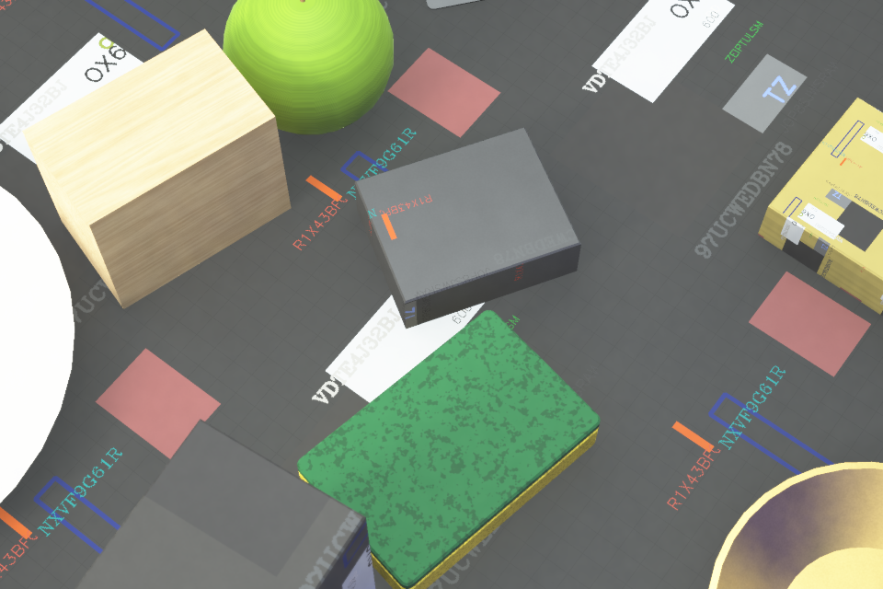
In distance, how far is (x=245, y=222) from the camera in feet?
2.386

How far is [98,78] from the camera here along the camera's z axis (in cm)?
77.9

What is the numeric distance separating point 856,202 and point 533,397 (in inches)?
7.16

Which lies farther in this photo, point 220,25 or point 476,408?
point 220,25

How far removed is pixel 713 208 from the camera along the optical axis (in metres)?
0.744

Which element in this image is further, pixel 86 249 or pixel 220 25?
pixel 220 25

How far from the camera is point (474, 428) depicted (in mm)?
664

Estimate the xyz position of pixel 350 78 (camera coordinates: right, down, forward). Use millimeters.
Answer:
(-42, -100, 711)

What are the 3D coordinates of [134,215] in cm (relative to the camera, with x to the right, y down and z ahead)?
(-13.3, -3.4, 66.5)

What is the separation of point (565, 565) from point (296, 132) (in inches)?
9.52

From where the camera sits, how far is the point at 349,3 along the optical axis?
71.2cm

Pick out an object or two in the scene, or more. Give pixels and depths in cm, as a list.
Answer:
- sponge (452, 450): 65.9 cm

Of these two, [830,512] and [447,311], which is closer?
[830,512]

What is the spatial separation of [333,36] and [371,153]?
75 millimetres

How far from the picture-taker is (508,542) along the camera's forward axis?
26.26 inches

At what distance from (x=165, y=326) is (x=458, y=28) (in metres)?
0.220

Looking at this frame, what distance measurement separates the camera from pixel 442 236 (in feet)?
2.314

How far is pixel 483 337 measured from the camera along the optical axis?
26.92 inches
